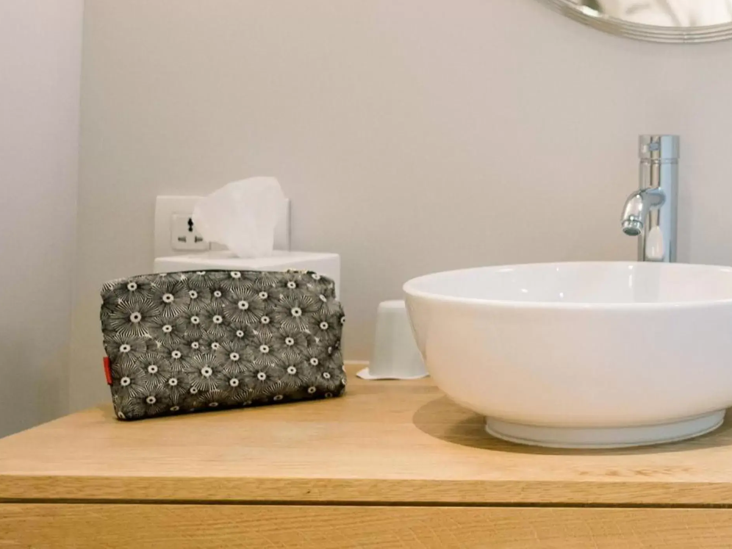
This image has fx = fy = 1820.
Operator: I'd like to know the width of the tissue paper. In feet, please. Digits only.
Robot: 0.3
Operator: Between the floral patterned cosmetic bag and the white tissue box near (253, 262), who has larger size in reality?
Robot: floral patterned cosmetic bag
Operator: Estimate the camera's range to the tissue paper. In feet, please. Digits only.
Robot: 6.5
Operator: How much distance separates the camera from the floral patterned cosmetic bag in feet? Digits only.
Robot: 6.0
